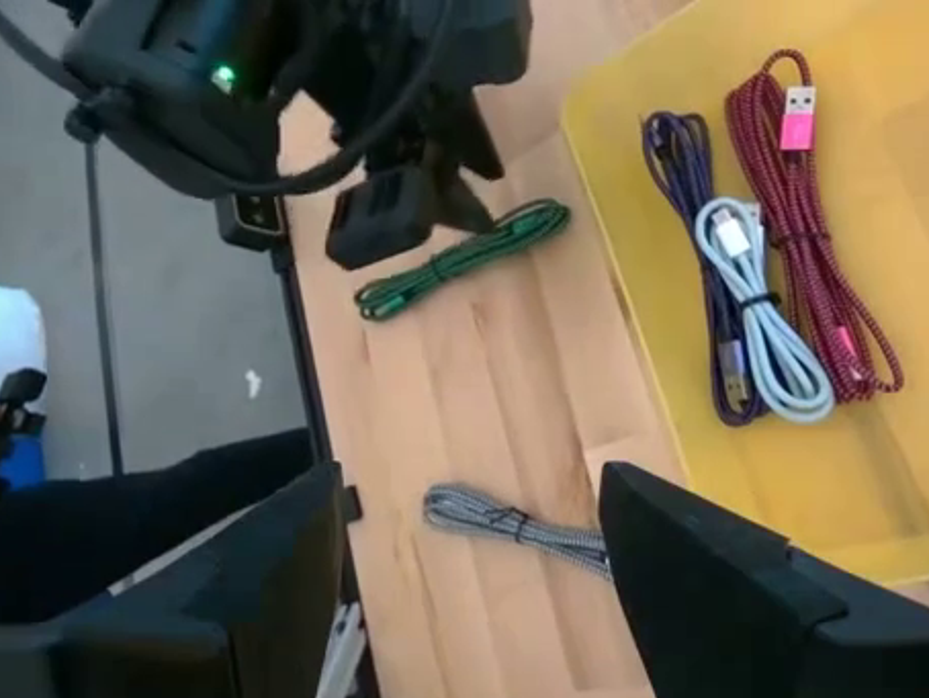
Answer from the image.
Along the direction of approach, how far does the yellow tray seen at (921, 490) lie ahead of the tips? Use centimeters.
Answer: Around 14.9 cm
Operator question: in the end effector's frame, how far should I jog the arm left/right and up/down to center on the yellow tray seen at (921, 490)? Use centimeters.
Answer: Right by 20.3 cm; down by 8.9 cm
